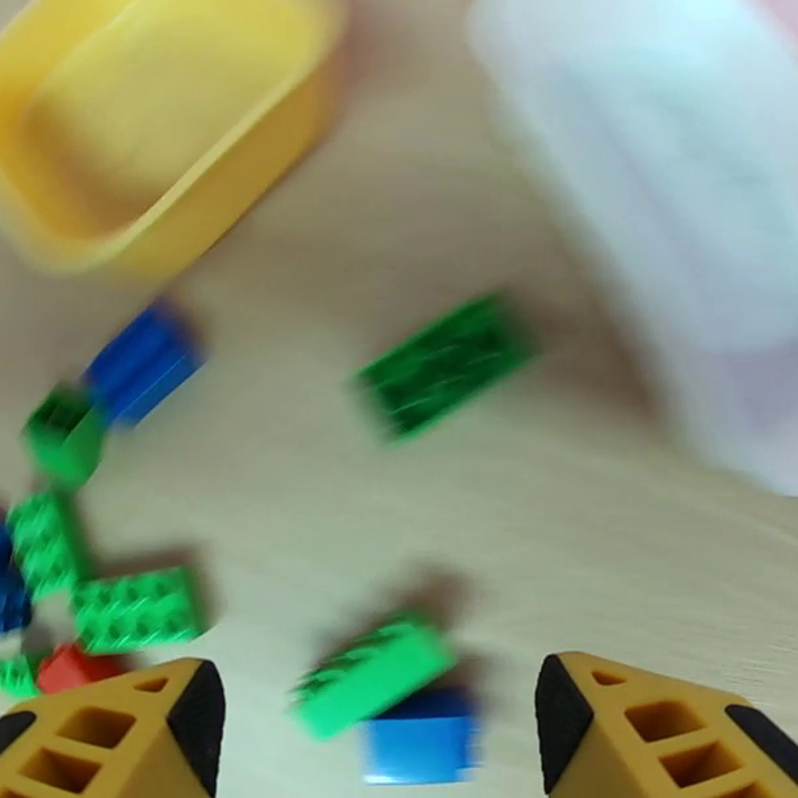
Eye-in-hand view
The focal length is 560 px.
aligned with the green brick within 0.044 meters? no
How far ahead of the fingertips is the green brick, measured along the gripper's pointing direction? No need to be exact. Tell me briefly. The approach-axis offset between the TCP and the green brick is 0.07 meters.
